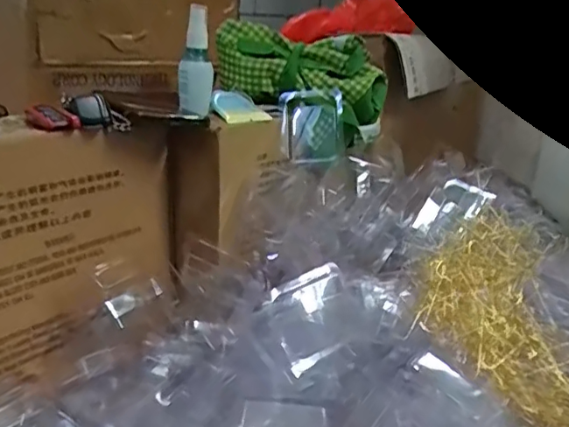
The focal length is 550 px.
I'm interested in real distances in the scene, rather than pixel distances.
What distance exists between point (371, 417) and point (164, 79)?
0.584 meters

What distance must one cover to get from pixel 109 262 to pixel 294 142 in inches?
10.31

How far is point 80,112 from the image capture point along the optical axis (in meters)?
0.523

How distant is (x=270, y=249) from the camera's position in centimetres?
62.5

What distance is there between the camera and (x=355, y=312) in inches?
19.99

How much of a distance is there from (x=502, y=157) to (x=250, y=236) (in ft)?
1.818

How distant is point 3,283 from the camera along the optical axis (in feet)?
1.659

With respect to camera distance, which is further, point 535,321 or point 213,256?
point 213,256

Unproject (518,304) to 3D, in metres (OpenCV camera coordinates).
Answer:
(0.198, 0.077, 0.466)

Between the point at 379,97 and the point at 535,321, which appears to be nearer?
the point at 535,321

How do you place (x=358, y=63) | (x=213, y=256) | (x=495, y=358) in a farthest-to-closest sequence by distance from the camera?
(x=358, y=63)
(x=213, y=256)
(x=495, y=358)

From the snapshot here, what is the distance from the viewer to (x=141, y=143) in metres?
0.566

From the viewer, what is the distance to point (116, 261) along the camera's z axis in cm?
57.5

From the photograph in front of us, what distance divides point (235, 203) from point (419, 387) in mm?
278

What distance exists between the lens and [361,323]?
0.503m

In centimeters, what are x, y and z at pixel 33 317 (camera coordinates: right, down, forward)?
(-24.4, 10.1, 53.6)

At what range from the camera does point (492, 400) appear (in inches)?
18.07

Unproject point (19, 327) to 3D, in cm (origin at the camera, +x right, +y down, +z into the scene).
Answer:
(-25.3, 10.9, 52.8)

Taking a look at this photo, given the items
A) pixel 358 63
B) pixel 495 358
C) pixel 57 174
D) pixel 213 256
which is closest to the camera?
pixel 495 358

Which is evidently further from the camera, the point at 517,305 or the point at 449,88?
the point at 449,88

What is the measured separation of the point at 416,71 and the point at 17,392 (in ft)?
2.049

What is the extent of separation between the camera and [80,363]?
0.534m

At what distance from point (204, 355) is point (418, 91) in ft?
1.542
